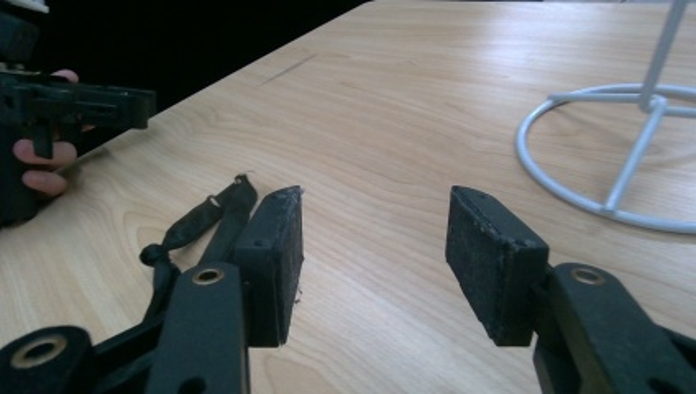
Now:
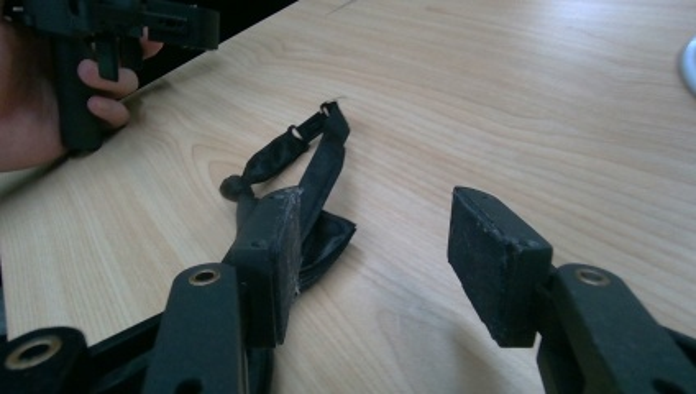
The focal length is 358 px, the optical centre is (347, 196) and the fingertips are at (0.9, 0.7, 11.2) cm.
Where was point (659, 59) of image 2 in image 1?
[503, 133]
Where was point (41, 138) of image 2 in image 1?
out of view
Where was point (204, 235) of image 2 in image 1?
[126, 298]
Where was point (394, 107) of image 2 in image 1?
[302, 175]
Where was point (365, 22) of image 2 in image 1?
[289, 94]
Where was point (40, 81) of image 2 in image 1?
out of view
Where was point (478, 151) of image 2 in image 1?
[362, 214]
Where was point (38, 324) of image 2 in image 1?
out of view
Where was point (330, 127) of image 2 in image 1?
[238, 197]
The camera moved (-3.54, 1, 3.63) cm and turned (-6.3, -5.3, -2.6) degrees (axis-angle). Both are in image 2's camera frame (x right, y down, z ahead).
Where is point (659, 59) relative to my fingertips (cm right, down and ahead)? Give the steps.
Same point in image 1: (503, 133)
Lens distortion: small
Without the rotation = (503, 133) rotated by (6.3, 5.3, 2.6) degrees = (553, 96)
Parallax in x = 553 - 659 = -106 px
Pixels from centre = 553 - 347 = 206 px
Depth = (focal length × move right - pixels from centre × move ahead) / parallax = (358 × (-3.54) - 206 × 3.63) / (-106) = (-1267.32 - 747.78) / (-106) = -2015.1 / (-106) = 19.0 cm
Right of the camera ≈ 16.7 cm
Down from the camera ≈ -7.4 cm
From the fingertips = (right, down, depth) - fingertips = (16.7, -7.4, 19.0) - (0.9, 0.7, 11.2) = (15.8, -8.1, 7.8) cm
Would the fingertips close on that exact spot? no
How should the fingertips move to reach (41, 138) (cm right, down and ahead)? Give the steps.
Same point in image 1: out of view, so can't triangulate
Depth by eye ≈ 24.7 cm
Right of the camera ≈ -21.3 cm
Down from the camera ≈ -4.0 cm
From the fingertips = (right, down, depth) - fingertips = (-21.3, -4.0, 24.7) - (0.9, 0.7, 11.2) = (-22.2, -4.7, 13.5) cm
Would the fingertips close on that exact spot? no
